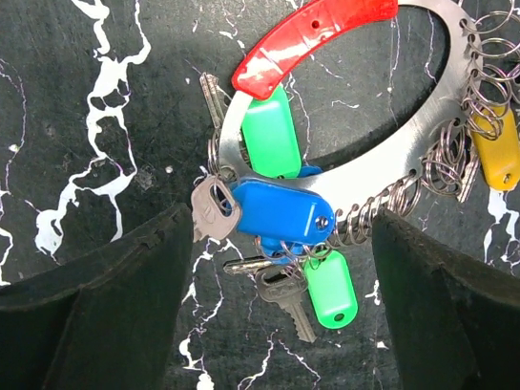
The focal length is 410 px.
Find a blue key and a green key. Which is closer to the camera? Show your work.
Blue key: at (287, 215), depth ≈ 17.7 cm
Green key: at (332, 294), depth ≈ 21.0 cm
Compare the depths: 17.7 < 21.0
Closer: blue key
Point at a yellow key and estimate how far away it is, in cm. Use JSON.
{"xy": [498, 151], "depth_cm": 20.7}
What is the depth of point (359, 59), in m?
0.184
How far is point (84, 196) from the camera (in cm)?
17.6
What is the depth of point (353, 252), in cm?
21.0
